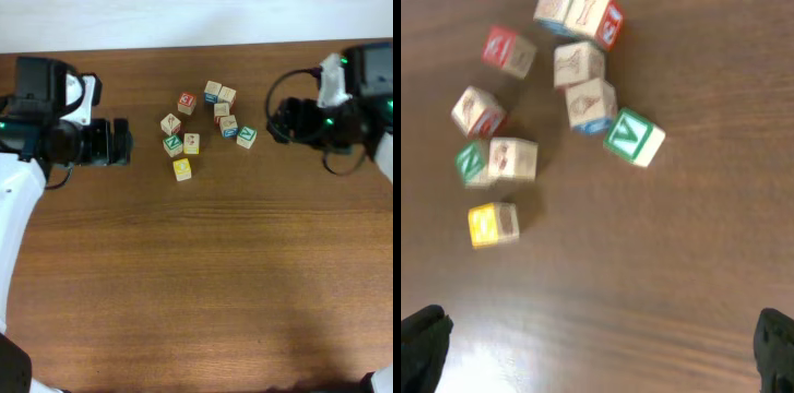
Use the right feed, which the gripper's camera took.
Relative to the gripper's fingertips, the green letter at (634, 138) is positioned 24 millimetres to the right, 4 millimetres up and 173 millimetres forward.
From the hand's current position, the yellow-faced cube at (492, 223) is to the left.
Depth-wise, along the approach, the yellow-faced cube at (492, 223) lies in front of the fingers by 195 millimetres.
